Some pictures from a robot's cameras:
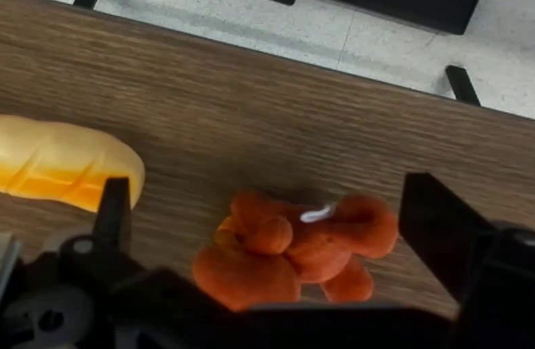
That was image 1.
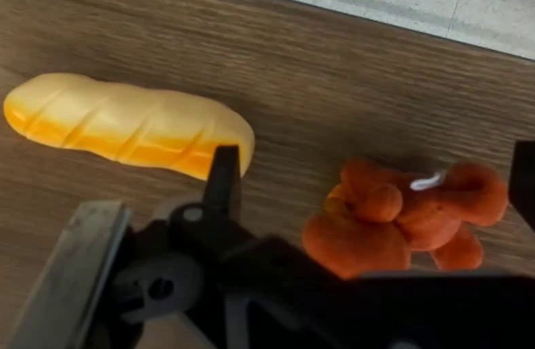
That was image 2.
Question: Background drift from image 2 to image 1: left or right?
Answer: left

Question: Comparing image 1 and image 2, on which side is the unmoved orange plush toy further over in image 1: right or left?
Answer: left

